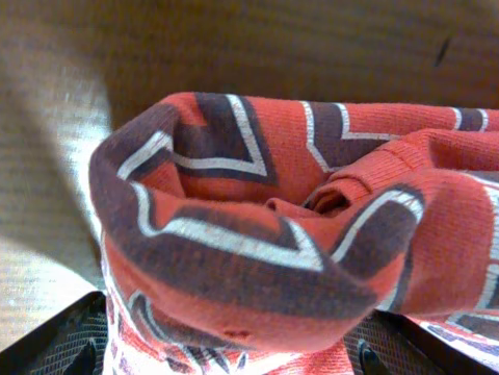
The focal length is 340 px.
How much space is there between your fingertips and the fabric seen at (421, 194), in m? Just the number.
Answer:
0.059
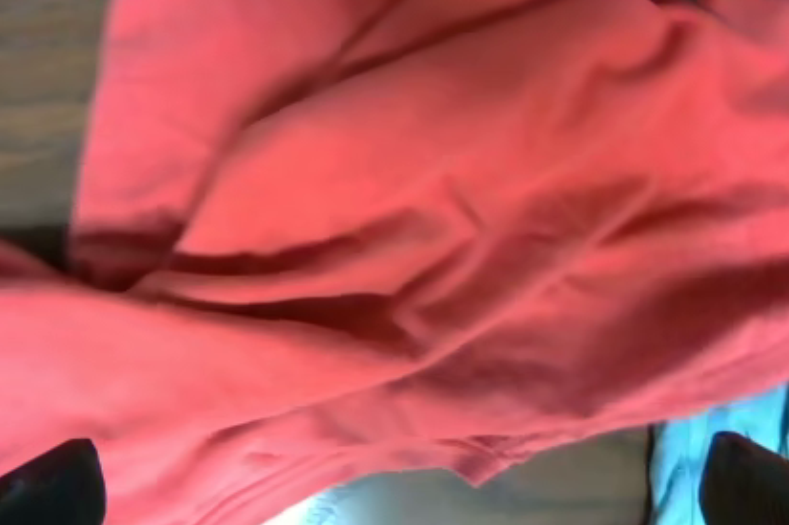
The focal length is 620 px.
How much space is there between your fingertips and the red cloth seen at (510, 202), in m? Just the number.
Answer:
0.230
